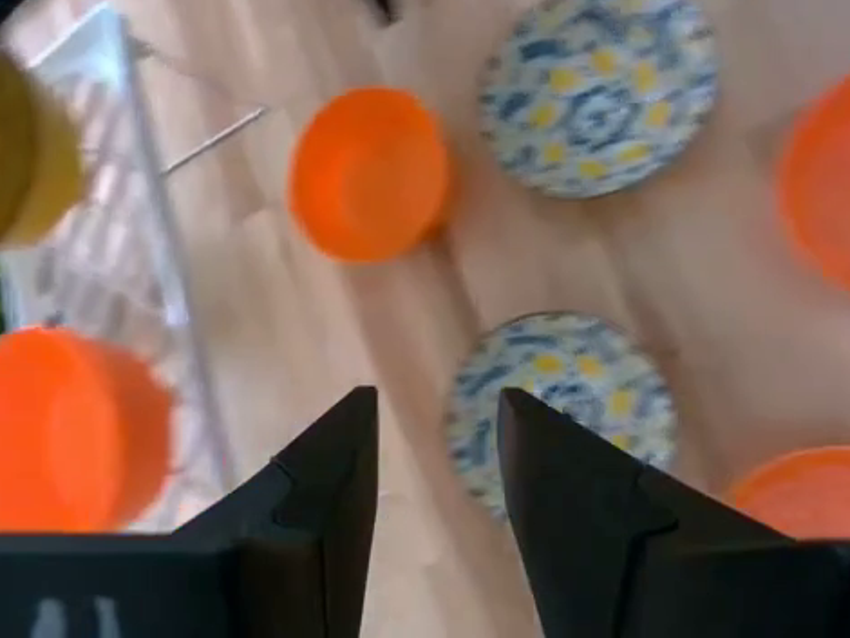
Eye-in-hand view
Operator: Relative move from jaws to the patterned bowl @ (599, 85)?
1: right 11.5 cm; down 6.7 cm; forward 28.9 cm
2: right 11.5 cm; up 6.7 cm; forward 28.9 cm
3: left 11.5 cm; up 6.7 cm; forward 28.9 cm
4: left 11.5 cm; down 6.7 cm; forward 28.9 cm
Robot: 2
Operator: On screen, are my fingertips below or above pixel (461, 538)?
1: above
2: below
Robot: 1
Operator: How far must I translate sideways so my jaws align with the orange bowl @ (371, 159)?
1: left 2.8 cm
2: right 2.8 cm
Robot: 1
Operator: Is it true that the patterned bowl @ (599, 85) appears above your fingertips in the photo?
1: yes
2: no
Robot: 1
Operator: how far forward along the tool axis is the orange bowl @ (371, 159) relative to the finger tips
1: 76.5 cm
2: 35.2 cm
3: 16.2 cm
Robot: 2
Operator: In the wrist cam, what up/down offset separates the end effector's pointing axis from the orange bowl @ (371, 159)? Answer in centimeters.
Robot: Up 1.7 cm
